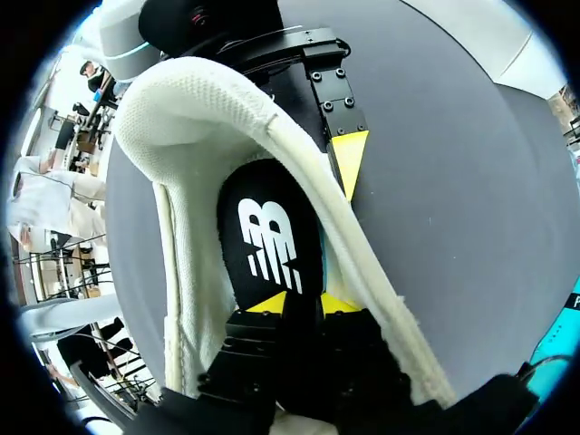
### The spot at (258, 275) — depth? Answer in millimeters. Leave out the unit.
109

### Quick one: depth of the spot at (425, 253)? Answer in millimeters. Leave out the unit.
117

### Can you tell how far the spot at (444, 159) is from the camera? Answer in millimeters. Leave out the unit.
116

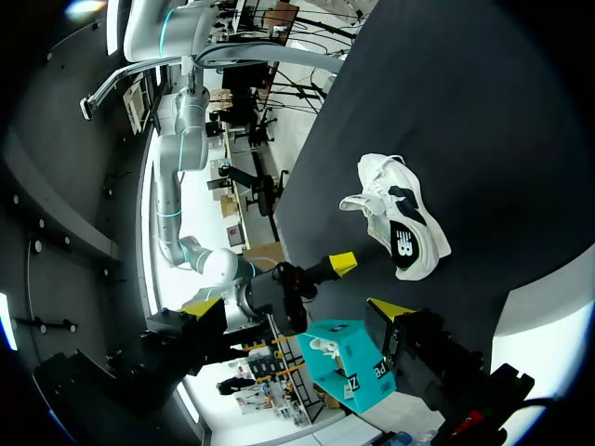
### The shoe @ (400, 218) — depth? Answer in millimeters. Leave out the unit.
305

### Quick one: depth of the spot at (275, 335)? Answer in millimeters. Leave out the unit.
2606

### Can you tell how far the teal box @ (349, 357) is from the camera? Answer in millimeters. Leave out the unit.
436

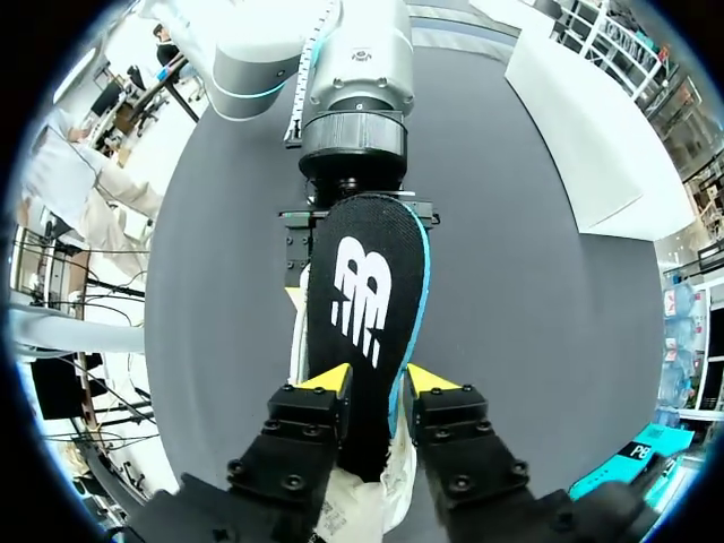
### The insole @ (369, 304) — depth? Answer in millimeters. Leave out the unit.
112

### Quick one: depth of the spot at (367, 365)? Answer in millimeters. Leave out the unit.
113

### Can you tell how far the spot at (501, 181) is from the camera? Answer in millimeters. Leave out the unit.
259

